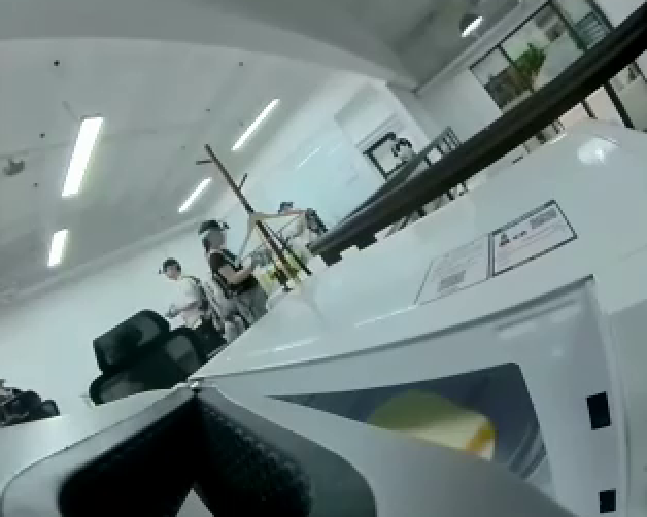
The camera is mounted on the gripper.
Pixel [462, 157] appears at a camera distance of 80.2cm.
The real-world distance between pixel [44, 81] and pixel [145, 361] is approximately 273.8cm.
Measured from the camera, pixel [44, 81] is 174.3cm away.
